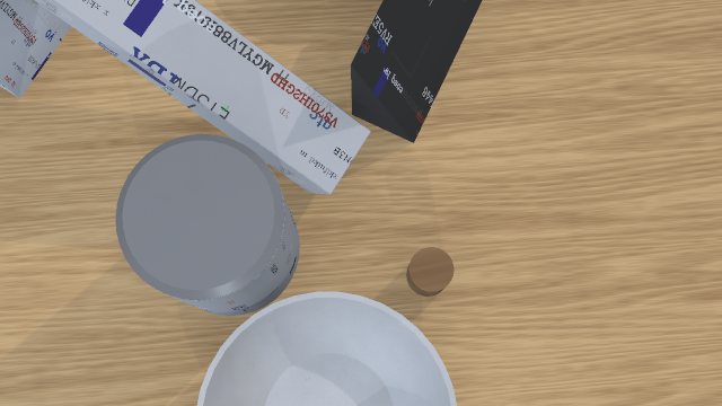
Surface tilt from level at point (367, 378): 2 deg
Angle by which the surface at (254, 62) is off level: 25 deg
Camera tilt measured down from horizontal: 79 deg
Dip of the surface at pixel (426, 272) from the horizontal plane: 0 deg
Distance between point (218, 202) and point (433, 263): 130 mm
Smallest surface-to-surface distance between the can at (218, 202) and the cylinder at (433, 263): 59 mm
